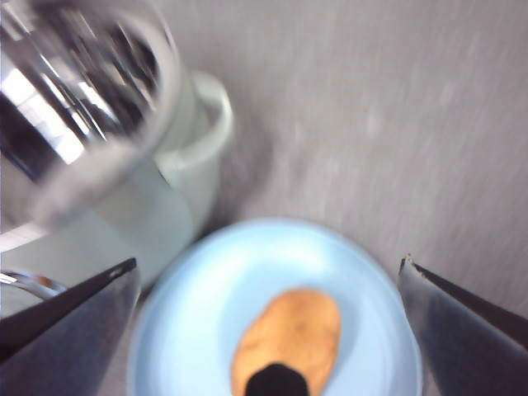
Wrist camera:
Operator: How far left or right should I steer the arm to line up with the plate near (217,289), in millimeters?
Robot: Left by 44 mm
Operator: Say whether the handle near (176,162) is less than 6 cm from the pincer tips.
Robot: No
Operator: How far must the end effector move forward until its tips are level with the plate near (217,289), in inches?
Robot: 5.7 in
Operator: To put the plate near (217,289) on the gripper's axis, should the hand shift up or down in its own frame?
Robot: Down
